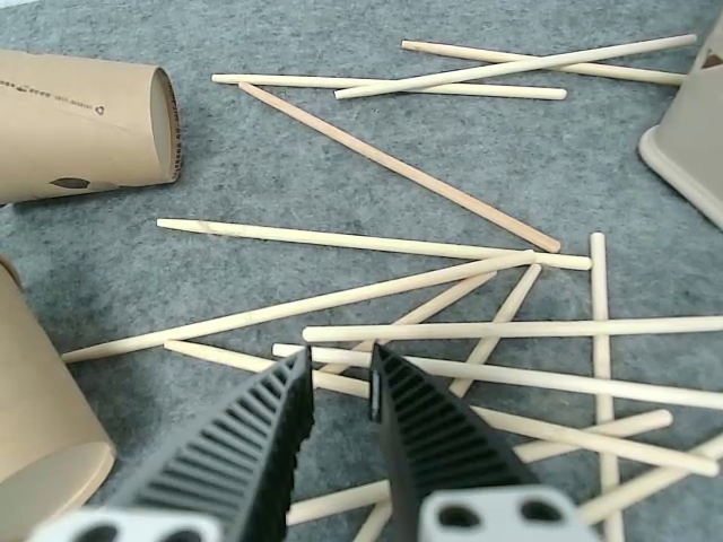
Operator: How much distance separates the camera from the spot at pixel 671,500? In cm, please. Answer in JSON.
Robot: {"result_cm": 16.2}
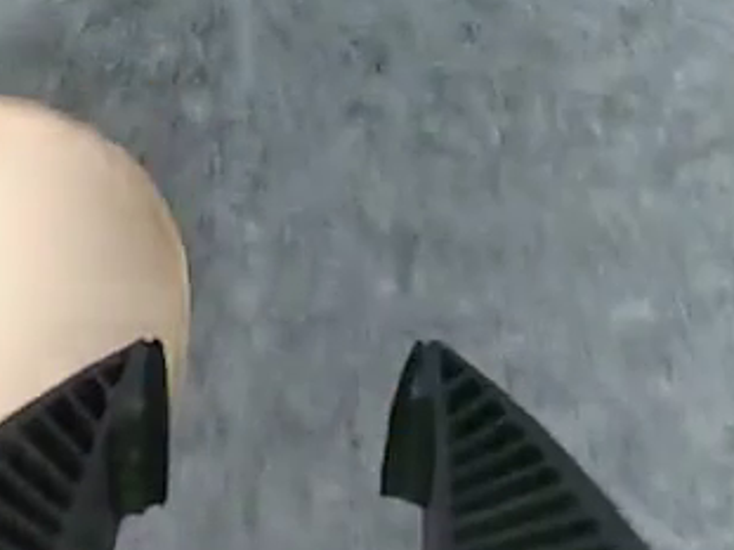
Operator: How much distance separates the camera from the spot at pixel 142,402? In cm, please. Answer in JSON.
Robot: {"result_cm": 11.7}
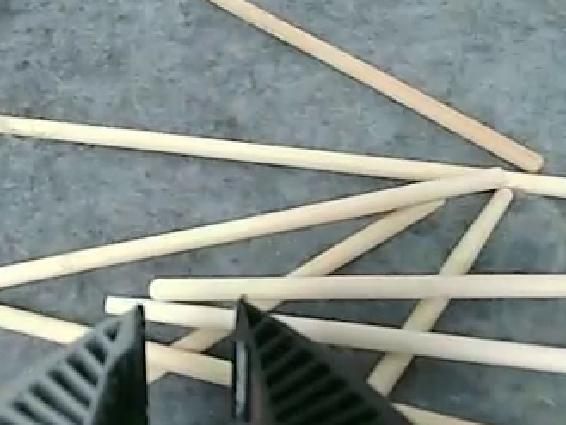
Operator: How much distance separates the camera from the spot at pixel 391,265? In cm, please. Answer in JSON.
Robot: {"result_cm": 20.1}
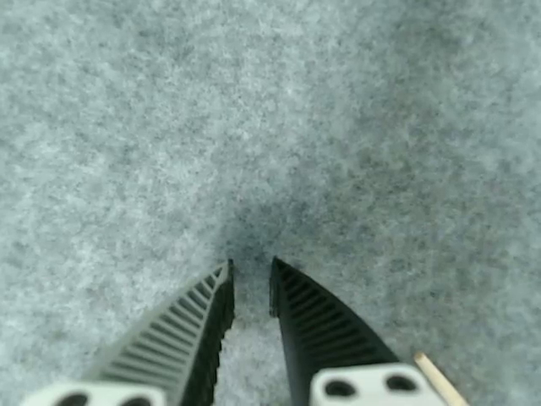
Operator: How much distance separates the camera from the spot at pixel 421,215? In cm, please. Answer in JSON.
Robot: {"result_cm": 12.2}
